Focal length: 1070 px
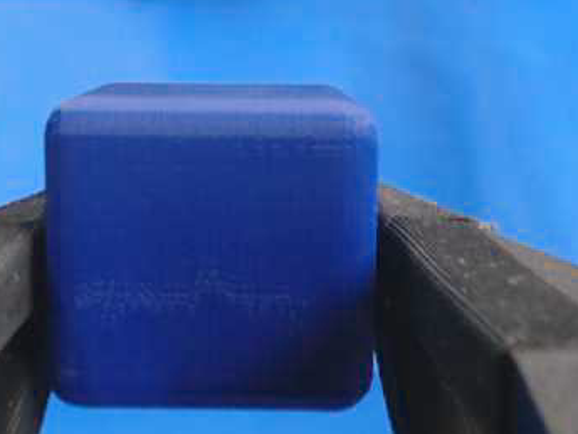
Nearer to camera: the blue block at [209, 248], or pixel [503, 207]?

the blue block at [209, 248]

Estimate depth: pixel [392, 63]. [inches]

22.8 inches

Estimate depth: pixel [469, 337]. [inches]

4.4 inches

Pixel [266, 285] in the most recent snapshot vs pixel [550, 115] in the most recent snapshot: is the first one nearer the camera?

yes

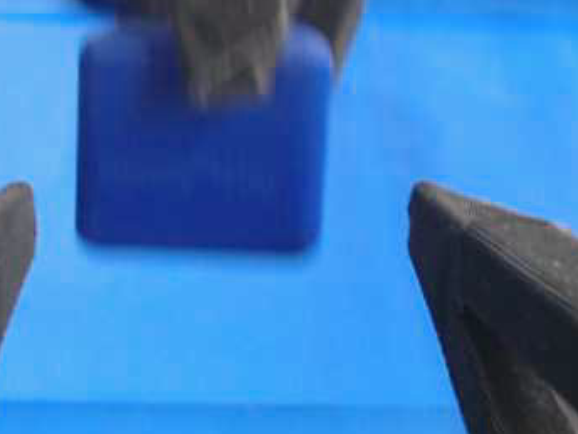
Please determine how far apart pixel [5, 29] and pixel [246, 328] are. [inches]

9.5 inches

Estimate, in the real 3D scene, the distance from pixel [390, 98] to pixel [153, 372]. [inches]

8.6 inches

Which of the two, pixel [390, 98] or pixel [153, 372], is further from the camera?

pixel [390, 98]

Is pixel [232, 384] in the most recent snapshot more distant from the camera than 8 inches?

yes

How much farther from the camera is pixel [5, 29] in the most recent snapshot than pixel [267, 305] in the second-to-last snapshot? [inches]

18.2 inches

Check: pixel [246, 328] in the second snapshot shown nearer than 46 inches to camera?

yes

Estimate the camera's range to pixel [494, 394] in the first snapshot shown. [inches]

4.1 inches

